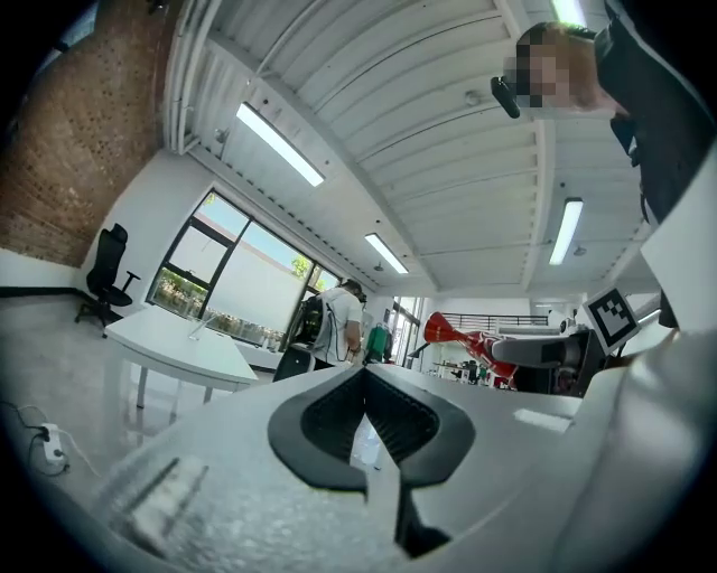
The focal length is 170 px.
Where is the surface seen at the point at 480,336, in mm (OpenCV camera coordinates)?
(163, 77, 197)

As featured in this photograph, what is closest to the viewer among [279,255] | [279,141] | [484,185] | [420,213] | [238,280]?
[279,141]

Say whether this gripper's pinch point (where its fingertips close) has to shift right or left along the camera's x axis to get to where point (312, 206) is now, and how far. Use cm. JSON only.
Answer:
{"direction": "left", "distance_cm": 80.6}

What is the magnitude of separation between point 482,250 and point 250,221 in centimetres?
397.9

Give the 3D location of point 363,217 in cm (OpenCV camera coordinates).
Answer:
(4.3, -97.7, 252.6)

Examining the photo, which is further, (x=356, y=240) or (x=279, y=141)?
(x=356, y=240)

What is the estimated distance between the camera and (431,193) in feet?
5.847

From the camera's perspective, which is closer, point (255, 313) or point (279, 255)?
point (255, 313)

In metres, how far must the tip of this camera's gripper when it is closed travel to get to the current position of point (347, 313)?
1.167

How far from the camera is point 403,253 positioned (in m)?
3.065

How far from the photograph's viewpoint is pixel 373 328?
181.73 inches

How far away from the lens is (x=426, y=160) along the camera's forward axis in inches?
56.91

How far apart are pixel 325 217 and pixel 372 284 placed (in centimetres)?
244.7

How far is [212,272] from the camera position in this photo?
2223 millimetres

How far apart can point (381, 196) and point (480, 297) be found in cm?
288.9

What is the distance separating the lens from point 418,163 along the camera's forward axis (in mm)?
1513

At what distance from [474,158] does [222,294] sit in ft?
12.608

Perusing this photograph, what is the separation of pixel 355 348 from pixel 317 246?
258.9 centimetres

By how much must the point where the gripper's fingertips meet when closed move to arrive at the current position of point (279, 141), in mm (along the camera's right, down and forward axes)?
(-782, -1381, 1136)

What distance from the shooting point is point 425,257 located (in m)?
3.001

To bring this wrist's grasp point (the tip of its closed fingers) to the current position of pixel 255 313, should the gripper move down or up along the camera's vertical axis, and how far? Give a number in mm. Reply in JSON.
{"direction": "down", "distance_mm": 564}

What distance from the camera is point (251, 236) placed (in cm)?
271.3

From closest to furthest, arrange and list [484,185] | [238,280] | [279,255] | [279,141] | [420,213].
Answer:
1. [279,141]
2. [484,185]
3. [420,213]
4. [238,280]
5. [279,255]

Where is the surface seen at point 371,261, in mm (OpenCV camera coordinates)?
(238, -429, 3745)

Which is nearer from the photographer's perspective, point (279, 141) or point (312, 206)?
point (279, 141)

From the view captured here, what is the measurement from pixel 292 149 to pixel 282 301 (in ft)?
8.789

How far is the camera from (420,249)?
111.18 inches
